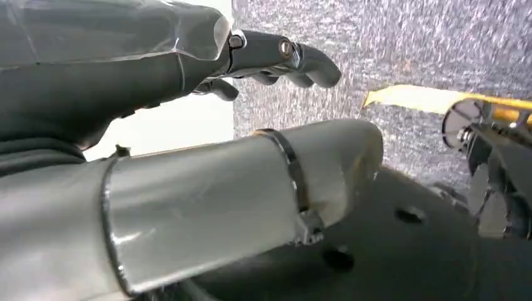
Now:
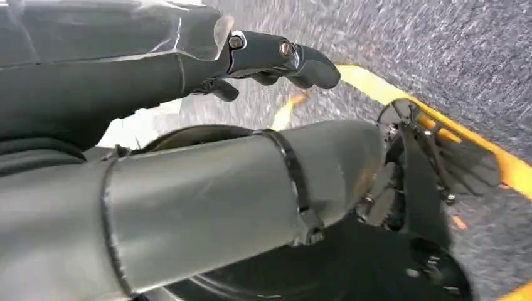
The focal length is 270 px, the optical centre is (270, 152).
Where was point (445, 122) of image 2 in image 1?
[530, 107]
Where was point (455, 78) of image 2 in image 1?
[520, 57]
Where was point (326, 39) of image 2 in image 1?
[356, 71]
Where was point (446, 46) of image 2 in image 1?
[493, 29]
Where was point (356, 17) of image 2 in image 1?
[379, 40]
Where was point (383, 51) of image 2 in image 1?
[420, 61]
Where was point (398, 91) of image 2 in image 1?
[454, 94]
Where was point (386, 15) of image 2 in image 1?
[410, 28]
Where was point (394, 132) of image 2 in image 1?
[468, 136]
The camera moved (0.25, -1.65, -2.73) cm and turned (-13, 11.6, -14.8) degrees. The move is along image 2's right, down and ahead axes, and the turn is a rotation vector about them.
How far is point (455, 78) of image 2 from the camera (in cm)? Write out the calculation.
Same point in image 1: (520, 57)
Lens distortion: small
Corrected for the turn = (520, 57) rotated by (13, -11.6, 14.8) degrees = (468, 62)
Parallax in y = 62 - 78 = -16 px
Pixels from centre = 62 - 152 = -90 px
Depth = (focal length * move down - pixels from centre * move ahead) / parallax = (270 * (-1.65) - (-90) * (-2.73)) / (-16) = (-445.5 - 245.7) / (-16) = -691.2 / (-16) = 43.2 cm
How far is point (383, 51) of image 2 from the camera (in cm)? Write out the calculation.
Same point in image 1: (420, 61)
Lens distortion: small
Corrected for the turn = (420, 61) rotated by (13, -11.6, 14.8) degrees = (390, 36)
Parallax in y = 36 - 51 = -15 px
Pixels from centre = 36 - 152 = -116 px
Depth = (focal length * move down - pixels from centre * move ahead) / parallax = (270 * (-1.65) - (-116) * (-2.73)) / (-15) = (-445.5 - 316.68) / (-15) = -762.18 / (-15) = 50.8 cm
